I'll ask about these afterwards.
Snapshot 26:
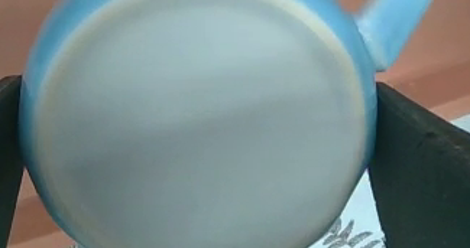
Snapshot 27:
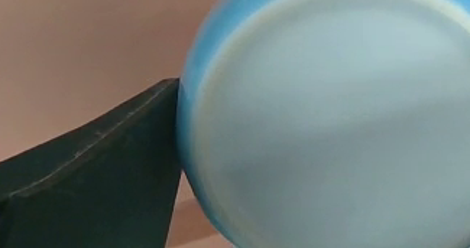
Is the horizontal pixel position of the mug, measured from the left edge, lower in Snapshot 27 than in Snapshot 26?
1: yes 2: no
2
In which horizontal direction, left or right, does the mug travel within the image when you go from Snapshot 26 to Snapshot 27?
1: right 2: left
1
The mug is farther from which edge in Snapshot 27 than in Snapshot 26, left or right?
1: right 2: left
2
